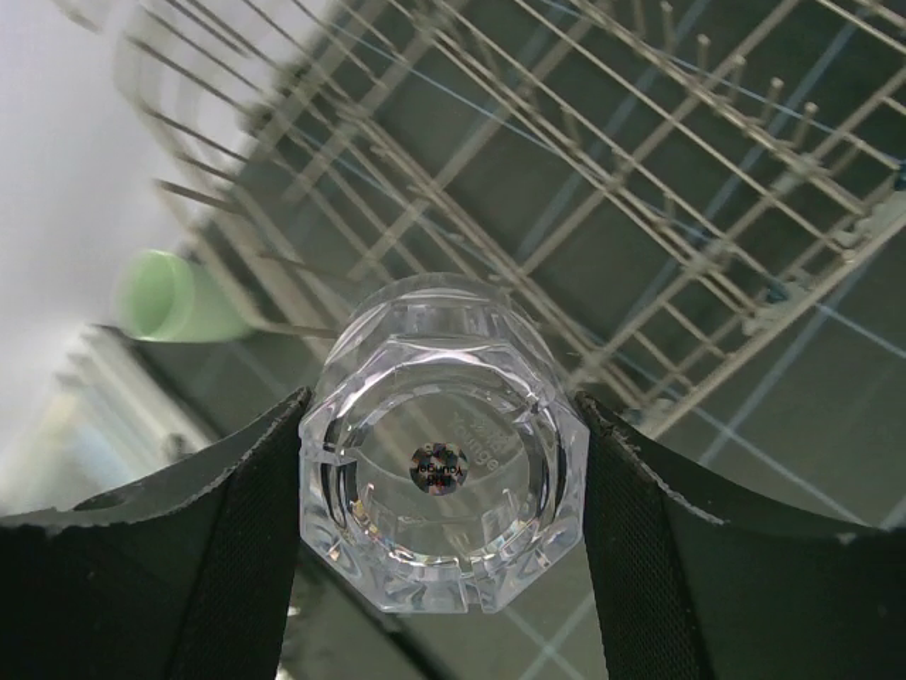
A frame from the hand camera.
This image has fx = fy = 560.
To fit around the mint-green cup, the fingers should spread 92 millimeters.
